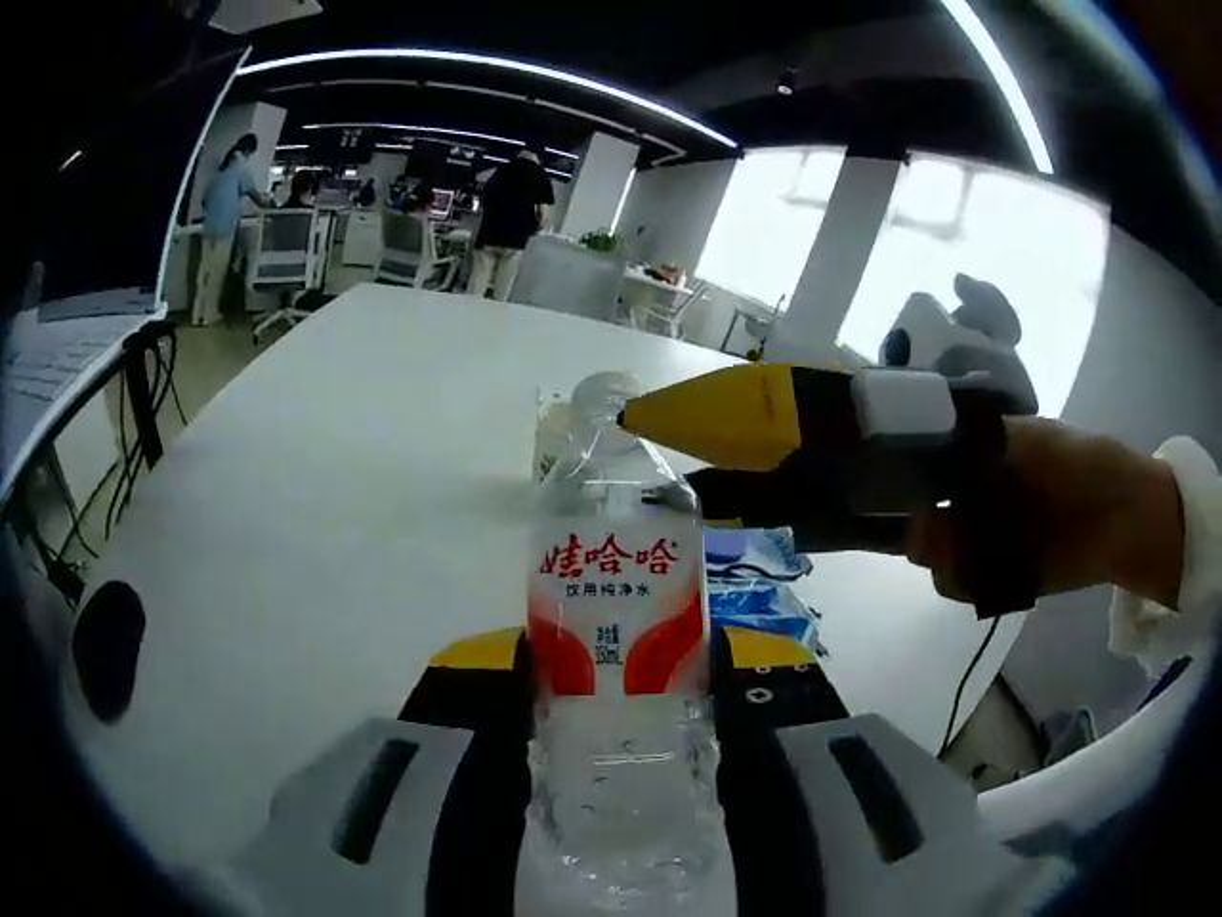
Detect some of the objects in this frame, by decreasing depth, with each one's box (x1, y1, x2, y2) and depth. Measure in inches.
1. green potted plant: [579, 229, 622, 252]; 136.5 in
2. white office chair: [626, 281, 708, 340]; 120.4 in
3. white office chair: [374, 210, 460, 290]; 87.2 in
4. blue plastic packet: [705, 527, 811, 581]; 14.1 in
5. blue plastic packet: [708, 579, 829, 657]; 11.1 in

